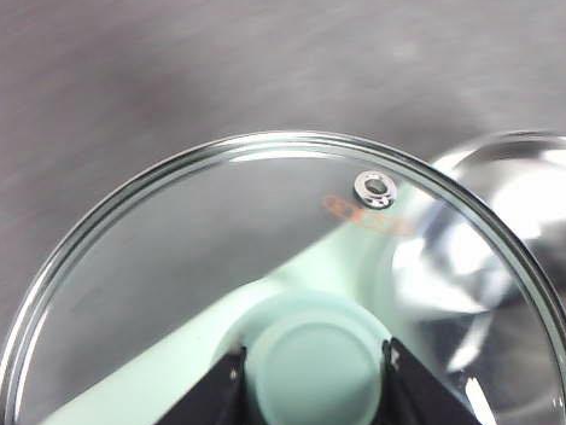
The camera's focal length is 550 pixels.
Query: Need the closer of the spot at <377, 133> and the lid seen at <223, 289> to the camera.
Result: lid seen at <223, 289>
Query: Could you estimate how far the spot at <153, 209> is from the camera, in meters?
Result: 0.158
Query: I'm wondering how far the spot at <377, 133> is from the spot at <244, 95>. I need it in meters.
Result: 0.106
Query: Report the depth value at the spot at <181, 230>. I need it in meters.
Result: 0.157
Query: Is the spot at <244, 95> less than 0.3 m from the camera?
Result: Nope.
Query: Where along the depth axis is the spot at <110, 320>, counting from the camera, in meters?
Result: 0.151
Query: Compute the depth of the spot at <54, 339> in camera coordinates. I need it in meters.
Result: 0.148
